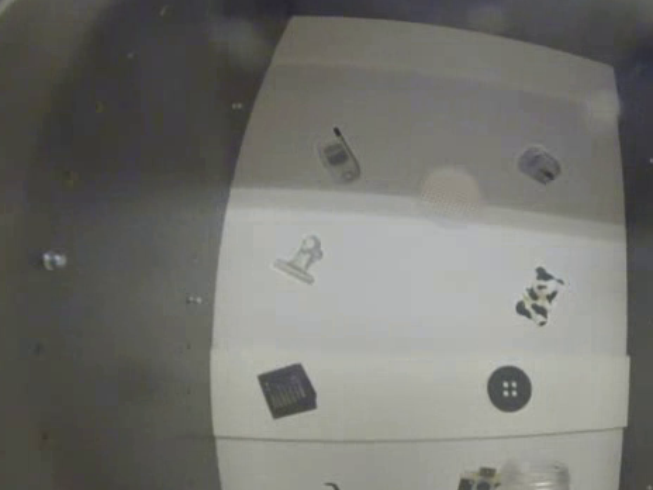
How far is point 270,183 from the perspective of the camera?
0.40m

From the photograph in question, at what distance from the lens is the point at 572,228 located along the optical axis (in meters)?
0.38

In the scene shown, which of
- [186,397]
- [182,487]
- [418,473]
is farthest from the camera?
[418,473]

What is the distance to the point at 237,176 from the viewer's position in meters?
0.40

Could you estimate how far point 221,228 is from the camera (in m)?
0.38

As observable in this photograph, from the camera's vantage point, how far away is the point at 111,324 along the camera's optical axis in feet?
0.63

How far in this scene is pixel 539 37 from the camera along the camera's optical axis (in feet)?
1.37

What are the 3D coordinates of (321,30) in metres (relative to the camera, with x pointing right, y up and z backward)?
(-0.030, 0.270, -0.453)

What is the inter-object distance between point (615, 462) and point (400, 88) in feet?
1.54

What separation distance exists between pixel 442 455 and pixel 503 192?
0.27 metres

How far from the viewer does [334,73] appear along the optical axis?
43.3cm

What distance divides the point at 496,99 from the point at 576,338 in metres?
0.29

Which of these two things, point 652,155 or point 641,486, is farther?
point 652,155

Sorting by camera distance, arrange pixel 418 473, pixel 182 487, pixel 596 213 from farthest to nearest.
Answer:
pixel 596 213
pixel 418 473
pixel 182 487

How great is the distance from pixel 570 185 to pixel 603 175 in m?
0.04

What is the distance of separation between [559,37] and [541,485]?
489 mm

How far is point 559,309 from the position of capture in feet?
1.16

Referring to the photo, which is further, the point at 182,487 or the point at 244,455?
the point at 244,455

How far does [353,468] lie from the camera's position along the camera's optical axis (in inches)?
12.61

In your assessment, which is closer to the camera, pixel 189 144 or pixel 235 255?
pixel 189 144

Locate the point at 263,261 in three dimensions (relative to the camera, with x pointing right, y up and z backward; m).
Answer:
(-0.052, -0.013, -0.373)

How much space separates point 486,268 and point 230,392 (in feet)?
0.80

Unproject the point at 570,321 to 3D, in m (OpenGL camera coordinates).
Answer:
(0.214, -0.074, -0.348)
